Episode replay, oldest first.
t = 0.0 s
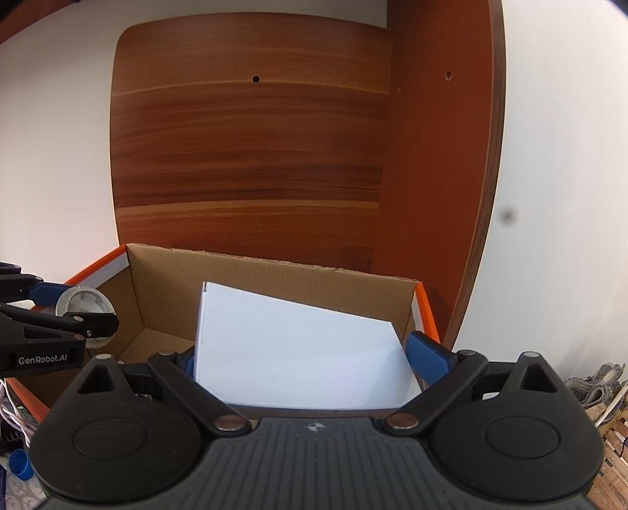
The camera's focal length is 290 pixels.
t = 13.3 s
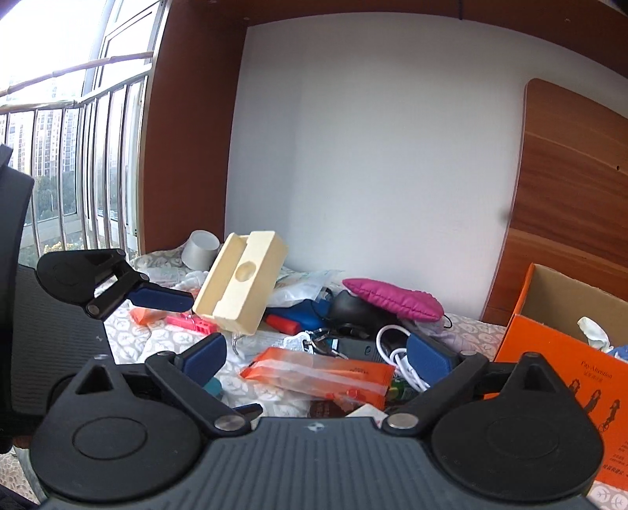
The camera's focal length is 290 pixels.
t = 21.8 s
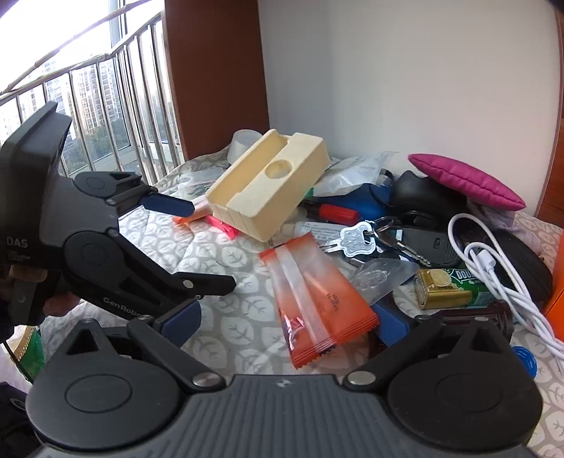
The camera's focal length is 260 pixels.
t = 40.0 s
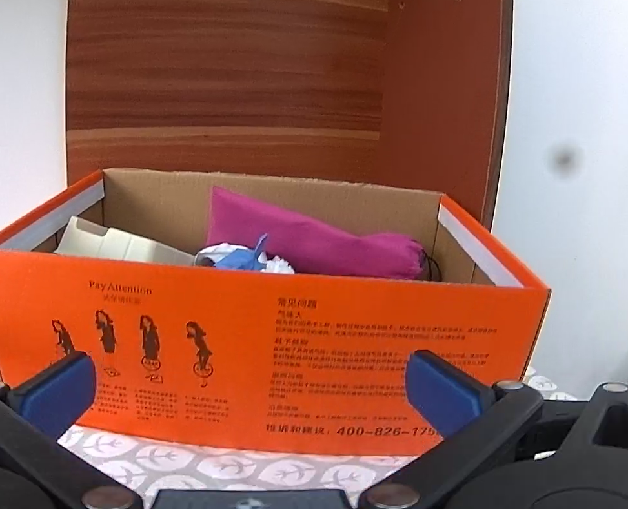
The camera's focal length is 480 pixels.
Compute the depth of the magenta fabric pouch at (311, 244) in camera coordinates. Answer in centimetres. 32.6 cm
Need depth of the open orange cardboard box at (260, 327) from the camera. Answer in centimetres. 21.1 cm
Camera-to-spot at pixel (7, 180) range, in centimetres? 37.7 cm
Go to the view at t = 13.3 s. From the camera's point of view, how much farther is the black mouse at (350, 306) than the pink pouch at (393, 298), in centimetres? 4.4 cm
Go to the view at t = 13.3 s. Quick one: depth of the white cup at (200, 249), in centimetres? 43.8 cm
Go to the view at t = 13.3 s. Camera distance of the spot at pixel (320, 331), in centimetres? 28.8 cm
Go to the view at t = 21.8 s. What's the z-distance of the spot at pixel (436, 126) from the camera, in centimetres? 29.7 cm
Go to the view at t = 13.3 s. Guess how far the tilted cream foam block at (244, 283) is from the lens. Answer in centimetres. 28.2 cm
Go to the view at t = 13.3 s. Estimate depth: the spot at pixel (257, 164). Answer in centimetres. 48.9 cm
